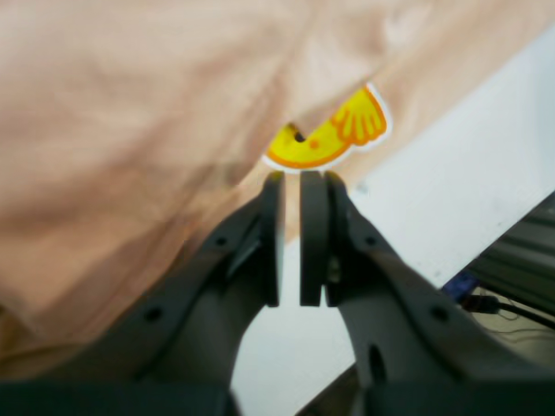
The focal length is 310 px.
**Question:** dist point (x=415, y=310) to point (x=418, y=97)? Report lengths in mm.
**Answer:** 149

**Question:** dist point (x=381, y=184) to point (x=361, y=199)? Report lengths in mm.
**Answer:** 16

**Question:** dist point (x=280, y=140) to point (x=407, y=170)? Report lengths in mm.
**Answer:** 84

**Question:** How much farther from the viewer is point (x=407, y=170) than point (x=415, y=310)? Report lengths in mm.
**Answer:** 126

